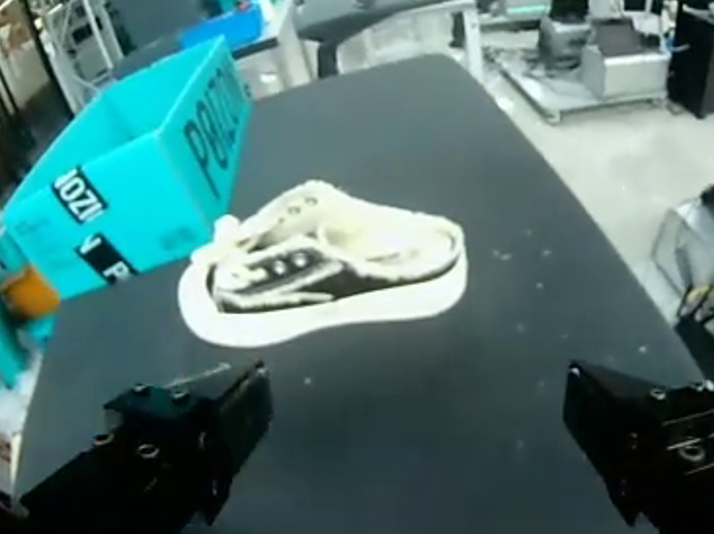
Prompt: With the camera turning leftward, would whatever is at the centre of the current view leave the shot later or earlier than the shoebox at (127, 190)?
Response: Earlier.

Prompt: Which direction, left or right, would the shoe need to go to end up on the other side of the shoebox as seen by the camera?
Response: Left.

